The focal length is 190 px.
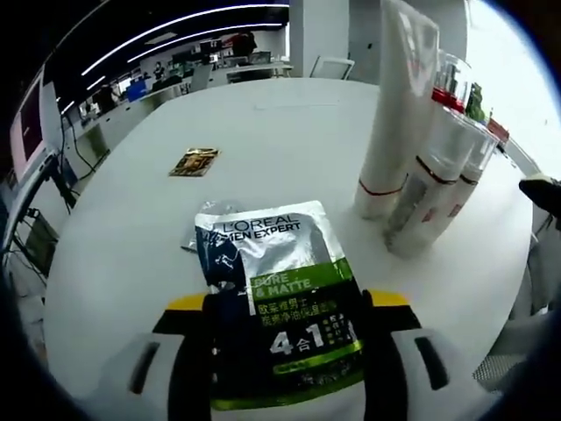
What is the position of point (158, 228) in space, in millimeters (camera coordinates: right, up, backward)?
(-134, -20, -163)

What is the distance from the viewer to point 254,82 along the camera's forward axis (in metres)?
0.720

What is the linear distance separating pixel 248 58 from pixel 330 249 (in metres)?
4.028

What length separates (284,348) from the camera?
91 millimetres

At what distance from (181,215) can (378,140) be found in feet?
0.642

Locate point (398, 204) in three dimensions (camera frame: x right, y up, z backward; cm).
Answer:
(8.9, 0.4, -12.4)

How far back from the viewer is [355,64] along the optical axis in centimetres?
247.3

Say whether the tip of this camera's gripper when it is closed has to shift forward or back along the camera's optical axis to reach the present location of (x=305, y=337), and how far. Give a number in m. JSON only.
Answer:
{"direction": "back", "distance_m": 0.028}

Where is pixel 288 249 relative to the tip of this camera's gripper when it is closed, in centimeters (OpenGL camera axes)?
(0.6, 2.0, -1.7)

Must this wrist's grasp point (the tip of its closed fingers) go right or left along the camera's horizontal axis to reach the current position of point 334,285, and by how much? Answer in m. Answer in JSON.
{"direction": "right", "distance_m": 0.038}

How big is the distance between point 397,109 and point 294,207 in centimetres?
12.2

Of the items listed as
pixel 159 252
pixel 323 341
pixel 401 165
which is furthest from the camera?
pixel 159 252

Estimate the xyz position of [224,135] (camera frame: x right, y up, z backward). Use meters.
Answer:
(-0.105, 0.131, -0.296)

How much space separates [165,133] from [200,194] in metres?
0.290

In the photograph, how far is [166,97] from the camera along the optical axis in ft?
5.764

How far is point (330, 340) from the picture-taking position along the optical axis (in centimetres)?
9.3

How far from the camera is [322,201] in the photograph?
0.183 m

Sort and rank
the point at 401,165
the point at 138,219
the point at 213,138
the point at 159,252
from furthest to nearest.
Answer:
the point at 213,138, the point at 138,219, the point at 159,252, the point at 401,165

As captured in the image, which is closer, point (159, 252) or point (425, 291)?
point (425, 291)

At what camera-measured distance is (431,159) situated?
0.083 metres

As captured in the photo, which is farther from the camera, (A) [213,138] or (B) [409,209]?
(A) [213,138]

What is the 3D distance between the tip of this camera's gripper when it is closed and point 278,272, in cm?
0.7

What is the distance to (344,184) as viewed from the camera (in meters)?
0.200

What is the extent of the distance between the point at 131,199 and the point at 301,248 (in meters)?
0.242

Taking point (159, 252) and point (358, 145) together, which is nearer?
point (159, 252)

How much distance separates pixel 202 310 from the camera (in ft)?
0.261

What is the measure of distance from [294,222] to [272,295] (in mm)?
67
